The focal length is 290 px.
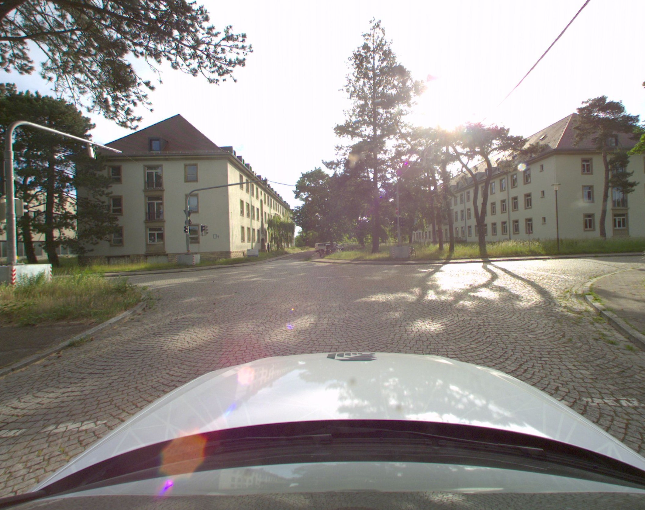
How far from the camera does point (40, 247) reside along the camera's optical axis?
90.8 feet

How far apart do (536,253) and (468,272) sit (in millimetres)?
12285

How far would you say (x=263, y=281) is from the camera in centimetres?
1328

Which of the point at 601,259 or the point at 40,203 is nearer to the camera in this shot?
the point at 601,259

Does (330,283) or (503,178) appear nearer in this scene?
(330,283)

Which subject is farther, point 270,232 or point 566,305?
point 270,232

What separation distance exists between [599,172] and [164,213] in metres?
52.8

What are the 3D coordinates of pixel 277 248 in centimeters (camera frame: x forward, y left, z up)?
(5567, 808, 121)

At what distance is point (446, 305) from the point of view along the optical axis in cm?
667

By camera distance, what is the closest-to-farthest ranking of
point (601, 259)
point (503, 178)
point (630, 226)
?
1. point (601, 259)
2. point (630, 226)
3. point (503, 178)

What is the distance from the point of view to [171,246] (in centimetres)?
3516

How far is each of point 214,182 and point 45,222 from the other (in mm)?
14891

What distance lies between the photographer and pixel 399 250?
75.7 feet

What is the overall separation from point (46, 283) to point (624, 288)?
17.7m

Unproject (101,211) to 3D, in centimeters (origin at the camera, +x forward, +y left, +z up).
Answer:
(3523, 2461, 493)

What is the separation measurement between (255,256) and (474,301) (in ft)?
98.6

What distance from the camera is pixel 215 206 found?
3486 cm

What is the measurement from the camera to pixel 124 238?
35225 millimetres

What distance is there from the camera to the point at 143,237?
1386 inches

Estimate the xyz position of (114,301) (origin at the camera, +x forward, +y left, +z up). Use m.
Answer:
(8.22, 5.35, -1.17)

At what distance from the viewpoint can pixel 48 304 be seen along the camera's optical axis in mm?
7536

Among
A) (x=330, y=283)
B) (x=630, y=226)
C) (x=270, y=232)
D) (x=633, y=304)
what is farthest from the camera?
(x=270, y=232)

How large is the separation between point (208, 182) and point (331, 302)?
1239 inches
